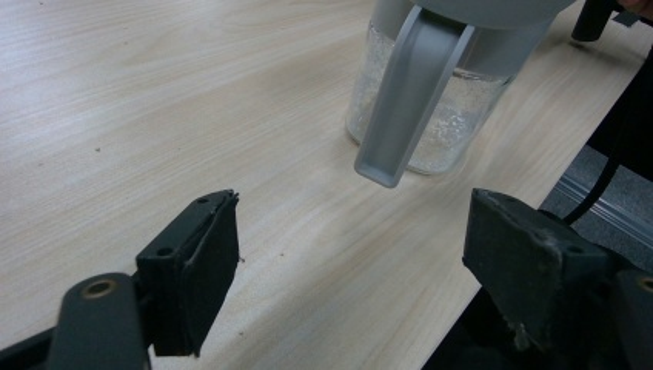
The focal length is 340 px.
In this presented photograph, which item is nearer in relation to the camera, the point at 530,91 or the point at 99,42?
the point at 99,42

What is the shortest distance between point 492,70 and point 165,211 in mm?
157

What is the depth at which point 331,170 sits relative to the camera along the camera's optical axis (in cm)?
18.7

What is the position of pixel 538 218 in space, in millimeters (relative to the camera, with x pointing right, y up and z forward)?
(50, -8, 78)

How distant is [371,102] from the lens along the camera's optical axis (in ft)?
0.576

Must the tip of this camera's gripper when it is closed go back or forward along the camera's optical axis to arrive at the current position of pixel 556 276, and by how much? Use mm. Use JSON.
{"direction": "back", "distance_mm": 49}

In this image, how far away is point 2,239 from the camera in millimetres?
136

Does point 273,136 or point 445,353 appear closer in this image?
point 445,353

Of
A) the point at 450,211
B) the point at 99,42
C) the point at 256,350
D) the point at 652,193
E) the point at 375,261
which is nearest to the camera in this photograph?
the point at 256,350

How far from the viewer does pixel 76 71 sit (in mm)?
205

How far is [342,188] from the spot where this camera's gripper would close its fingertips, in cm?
6.7

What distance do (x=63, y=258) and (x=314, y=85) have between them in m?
0.172

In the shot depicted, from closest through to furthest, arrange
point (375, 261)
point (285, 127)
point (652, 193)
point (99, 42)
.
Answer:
point (375, 261)
point (285, 127)
point (99, 42)
point (652, 193)

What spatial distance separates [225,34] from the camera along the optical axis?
0.847 feet

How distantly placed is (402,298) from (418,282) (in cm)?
1.1

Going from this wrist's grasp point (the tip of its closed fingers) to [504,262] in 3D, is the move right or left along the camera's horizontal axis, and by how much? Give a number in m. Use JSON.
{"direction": "right", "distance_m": 0.033}

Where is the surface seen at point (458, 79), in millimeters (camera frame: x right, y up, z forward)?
(57, 46, 144)

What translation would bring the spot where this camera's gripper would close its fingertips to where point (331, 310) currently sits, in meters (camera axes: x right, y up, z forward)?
(-0.007, -0.045, 0.025)

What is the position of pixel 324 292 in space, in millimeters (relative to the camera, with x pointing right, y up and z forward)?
(-1, -46, 143)

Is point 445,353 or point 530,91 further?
point 530,91

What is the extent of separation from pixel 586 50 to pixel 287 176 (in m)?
0.361

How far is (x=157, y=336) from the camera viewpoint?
0.221 feet

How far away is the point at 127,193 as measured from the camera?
15.8cm

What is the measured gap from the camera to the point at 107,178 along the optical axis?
0.530 ft

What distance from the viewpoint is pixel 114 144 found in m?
0.175

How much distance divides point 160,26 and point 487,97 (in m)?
0.236

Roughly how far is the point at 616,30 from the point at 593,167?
3.672ft
